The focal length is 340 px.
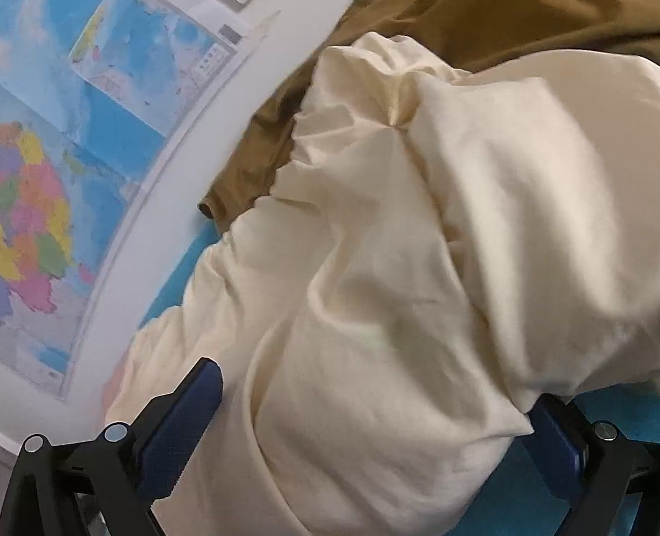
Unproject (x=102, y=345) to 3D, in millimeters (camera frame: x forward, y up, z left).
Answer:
(591, -158, 487)

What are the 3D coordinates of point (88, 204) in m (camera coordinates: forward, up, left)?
(0.416, 0.096, 0.369)

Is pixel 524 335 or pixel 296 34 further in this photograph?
pixel 296 34

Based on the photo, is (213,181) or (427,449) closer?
(427,449)

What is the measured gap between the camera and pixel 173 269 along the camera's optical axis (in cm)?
52.8

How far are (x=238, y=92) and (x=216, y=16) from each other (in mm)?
108

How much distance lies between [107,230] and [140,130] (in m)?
0.171

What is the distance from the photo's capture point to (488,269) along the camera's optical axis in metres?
0.068

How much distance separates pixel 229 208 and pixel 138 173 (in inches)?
6.61

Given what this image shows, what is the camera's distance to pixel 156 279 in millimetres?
532

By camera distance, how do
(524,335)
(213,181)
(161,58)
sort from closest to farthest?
1. (524,335)
2. (161,58)
3. (213,181)

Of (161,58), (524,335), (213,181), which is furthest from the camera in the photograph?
(213,181)

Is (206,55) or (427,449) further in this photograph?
(206,55)

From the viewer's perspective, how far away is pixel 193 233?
1.624 feet

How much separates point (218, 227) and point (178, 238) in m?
0.131

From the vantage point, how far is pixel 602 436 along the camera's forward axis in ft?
0.178

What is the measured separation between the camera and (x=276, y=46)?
350mm

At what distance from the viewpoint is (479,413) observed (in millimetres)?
69

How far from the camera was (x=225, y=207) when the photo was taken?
39.9 centimetres

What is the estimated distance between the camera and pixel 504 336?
6.8cm

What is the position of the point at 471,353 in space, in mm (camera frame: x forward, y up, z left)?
(71, -19, -32)

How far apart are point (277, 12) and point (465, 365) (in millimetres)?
423

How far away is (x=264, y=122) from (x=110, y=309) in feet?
1.499
